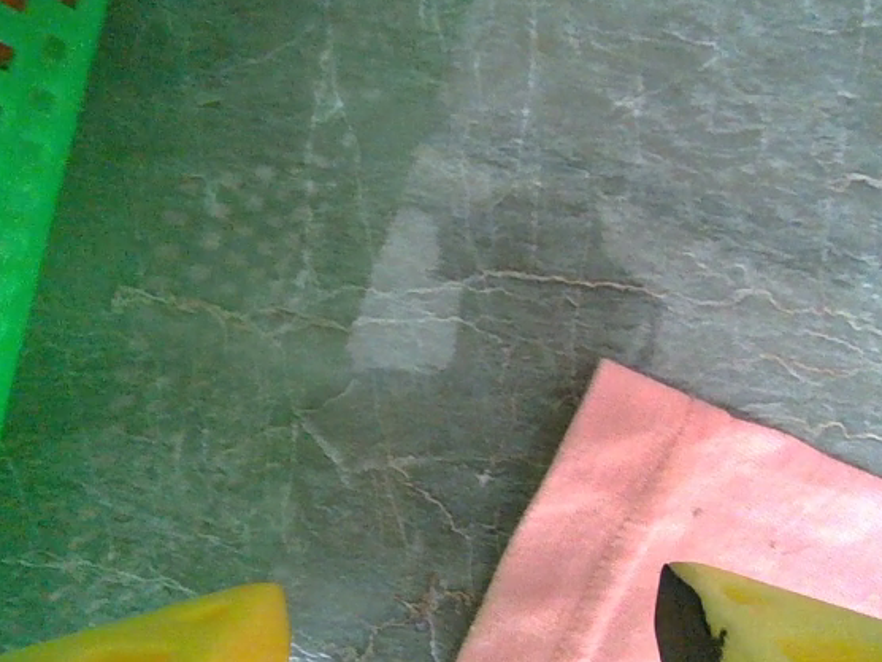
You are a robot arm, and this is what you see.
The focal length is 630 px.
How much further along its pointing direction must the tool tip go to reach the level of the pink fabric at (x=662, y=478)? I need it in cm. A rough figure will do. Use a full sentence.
In the pointing direction, the distance still to close between the jaws and the pink fabric is 2 centimeters.
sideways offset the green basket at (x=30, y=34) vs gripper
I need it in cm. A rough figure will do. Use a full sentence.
Measured sideways from the fingers, the position of the green basket is 6 centimeters left.
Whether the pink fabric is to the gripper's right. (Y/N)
Y.
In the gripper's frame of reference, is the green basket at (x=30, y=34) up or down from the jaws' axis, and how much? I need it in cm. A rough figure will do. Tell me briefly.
You'd move 8 centimeters up.
